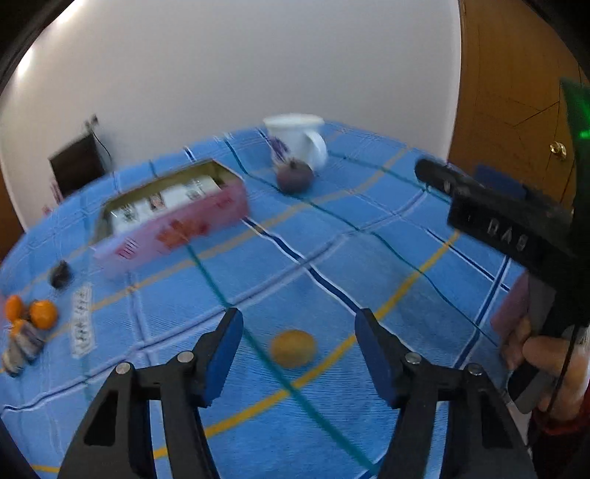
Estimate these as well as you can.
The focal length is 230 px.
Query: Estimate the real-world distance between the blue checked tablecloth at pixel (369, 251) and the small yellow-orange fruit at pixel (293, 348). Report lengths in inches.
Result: Straight line: 5.0 in.
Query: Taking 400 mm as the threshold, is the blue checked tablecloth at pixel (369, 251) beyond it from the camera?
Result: No
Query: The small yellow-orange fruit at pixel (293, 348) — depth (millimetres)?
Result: Approximately 134 mm.
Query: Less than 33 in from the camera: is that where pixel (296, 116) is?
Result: Yes
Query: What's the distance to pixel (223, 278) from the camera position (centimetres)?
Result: About 19.8 cm from the camera.
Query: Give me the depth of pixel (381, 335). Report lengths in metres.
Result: Close to 0.086 m.
